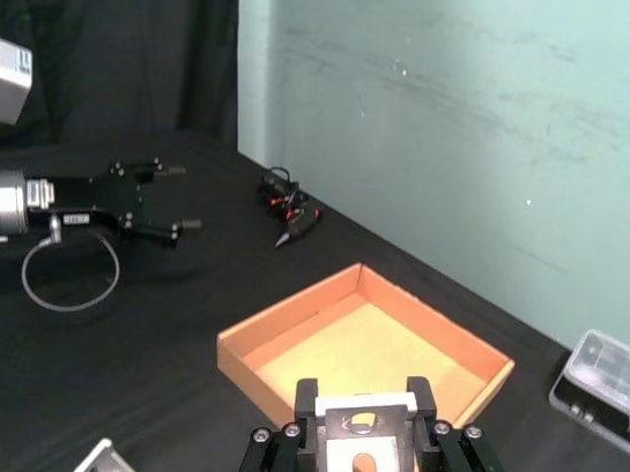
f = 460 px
Q: Is it the spot at column 355, row 226 or the tan cardboard box near column 296, row 327 that's farther from the camera?
A: The spot at column 355, row 226.
Q: Measure the straight-line distance from the tan cardboard box near column 296, row 327 to the spot at column 210, row 331. (in cm)
A: Approximately 8.9 cm.
Q: what depth is the spot at column 199, row 60 at
(in cm)
A: Approximately 100.6 cm.
Q: Along the viewing direction, how far away is the spot at column 471, row 359, in cm?
A: Approximately 46.1 cm.
Q: What's the depth of the spot at column 210, row 331 in this frame, in cm?
A: Approximately 46.6 cm.
Q: How far is the spot at column 310, row 270 from where the picture was taken, in cm?
A: Approximately 58.2 cm.
Q: the depth at the spot at column 439, row 118, in cm?
A: Approximately 85.4 cm.
